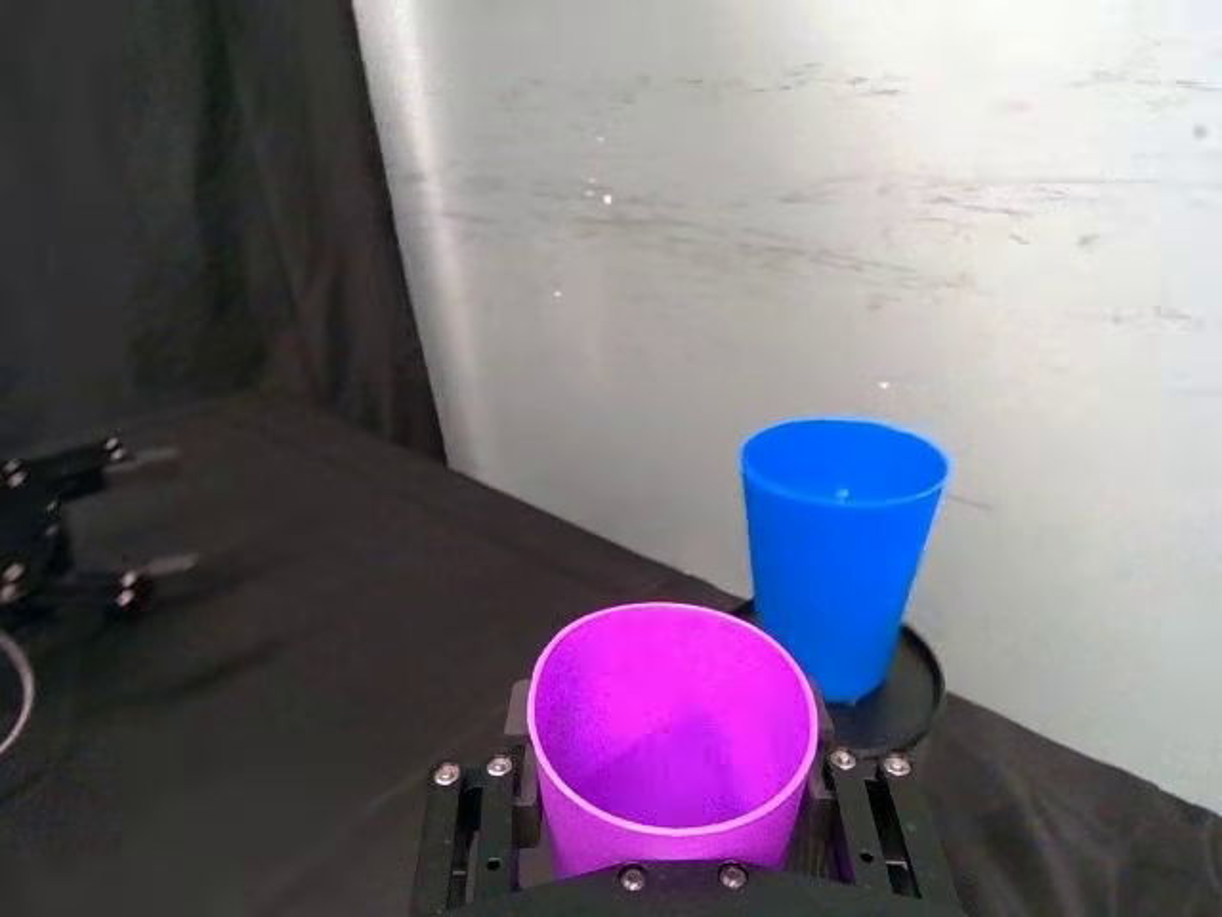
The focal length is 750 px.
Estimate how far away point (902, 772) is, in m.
0.13
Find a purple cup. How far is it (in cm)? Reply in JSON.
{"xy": [673, 717], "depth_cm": 16.4}
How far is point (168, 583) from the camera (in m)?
0.49
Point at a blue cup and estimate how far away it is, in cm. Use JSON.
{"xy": [833, 581], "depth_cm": 22.3}
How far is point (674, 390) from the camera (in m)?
0.81
